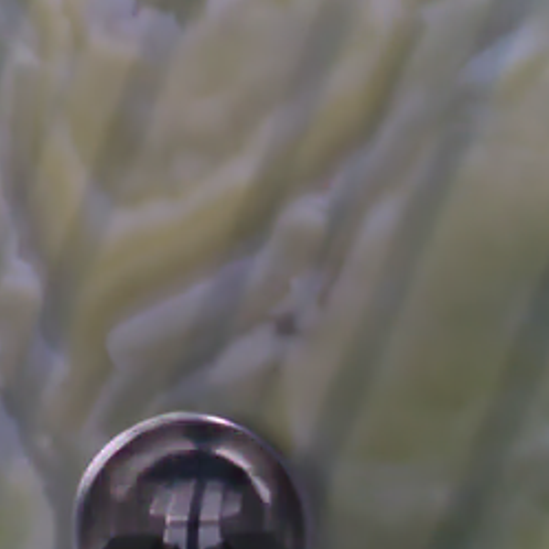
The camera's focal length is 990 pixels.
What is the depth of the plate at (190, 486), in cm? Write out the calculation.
True span ~ 5.7 cm
Edge pixels: (78, 489), (296, 489)
Apparent span = 296 - 78 = 218 px
Distance from the camera = focal length * true span / apparent span = 990 * 5.7 / 218 = 25.9 cm
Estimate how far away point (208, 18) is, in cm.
25.5
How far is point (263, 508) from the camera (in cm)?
25.5
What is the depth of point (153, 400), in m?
0.261
